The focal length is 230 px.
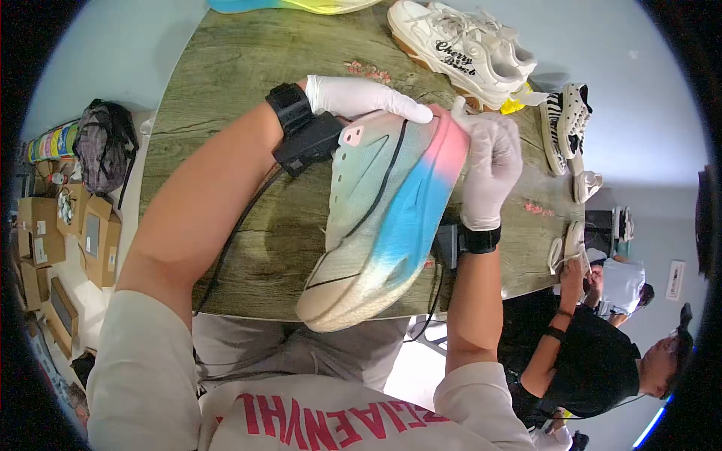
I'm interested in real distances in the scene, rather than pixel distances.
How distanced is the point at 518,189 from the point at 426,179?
31.6cm

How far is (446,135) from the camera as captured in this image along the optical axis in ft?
0.742

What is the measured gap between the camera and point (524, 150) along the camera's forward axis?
0.407m

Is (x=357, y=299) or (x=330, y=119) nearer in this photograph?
(x=357, y=299)

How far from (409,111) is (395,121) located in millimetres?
17

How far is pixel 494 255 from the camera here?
29.3cm

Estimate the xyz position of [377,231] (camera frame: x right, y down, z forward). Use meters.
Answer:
(0.014, 0.007, 0.194)

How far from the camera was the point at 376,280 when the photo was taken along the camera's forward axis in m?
0.185

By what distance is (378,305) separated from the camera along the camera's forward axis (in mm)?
181

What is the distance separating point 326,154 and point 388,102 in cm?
8.0

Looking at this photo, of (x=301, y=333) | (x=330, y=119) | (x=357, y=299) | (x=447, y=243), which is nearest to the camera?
(x=357, y=299)

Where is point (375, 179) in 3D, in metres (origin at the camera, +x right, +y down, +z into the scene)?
(0.012, -0.038, 0.204)

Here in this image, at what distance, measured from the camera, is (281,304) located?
0.265 metres

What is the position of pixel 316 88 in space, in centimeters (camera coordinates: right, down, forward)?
(-4.5, -13.5, 20.2)

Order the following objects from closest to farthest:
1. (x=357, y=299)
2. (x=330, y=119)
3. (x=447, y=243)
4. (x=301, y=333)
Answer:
(x=357, y=299) → (x=330, y=119) → (x=447, y=243) → (x=301, y=333)

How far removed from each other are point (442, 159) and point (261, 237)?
223 millimetres

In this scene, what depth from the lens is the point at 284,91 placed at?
0.201 metres

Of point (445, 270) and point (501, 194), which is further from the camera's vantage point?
point (445, 270)

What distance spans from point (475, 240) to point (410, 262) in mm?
136

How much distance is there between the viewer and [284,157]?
0.215 m

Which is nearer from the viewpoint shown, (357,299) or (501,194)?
(357,299)

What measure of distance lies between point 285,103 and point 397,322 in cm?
42.3

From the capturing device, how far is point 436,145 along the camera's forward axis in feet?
0.736
